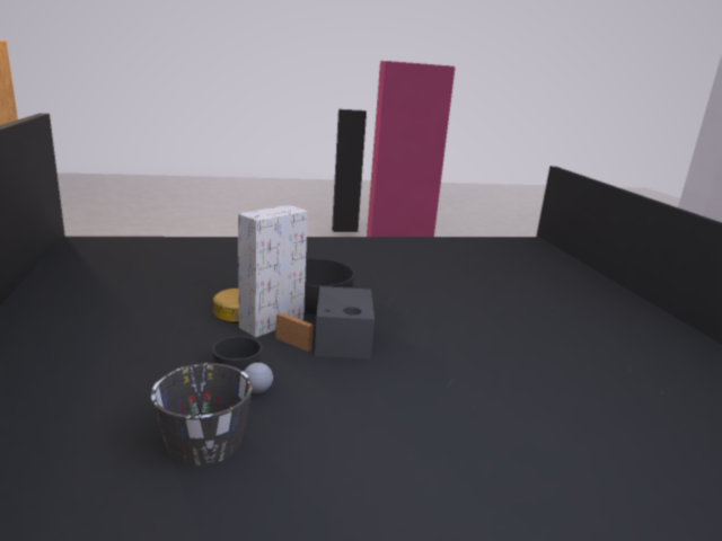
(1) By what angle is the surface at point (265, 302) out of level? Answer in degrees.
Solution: 90
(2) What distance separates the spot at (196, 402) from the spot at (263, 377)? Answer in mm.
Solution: 96
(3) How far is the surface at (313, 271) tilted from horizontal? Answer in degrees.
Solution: 85
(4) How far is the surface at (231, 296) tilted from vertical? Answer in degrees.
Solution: 90
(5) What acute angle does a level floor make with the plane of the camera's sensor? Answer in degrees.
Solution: 69
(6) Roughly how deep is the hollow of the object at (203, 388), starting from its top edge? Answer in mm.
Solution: 70
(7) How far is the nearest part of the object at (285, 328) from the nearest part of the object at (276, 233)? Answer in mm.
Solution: 23
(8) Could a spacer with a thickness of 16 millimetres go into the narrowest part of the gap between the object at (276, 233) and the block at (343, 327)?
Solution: Yes.
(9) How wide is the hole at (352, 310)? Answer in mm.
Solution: 31
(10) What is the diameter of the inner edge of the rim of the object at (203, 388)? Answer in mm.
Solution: 107
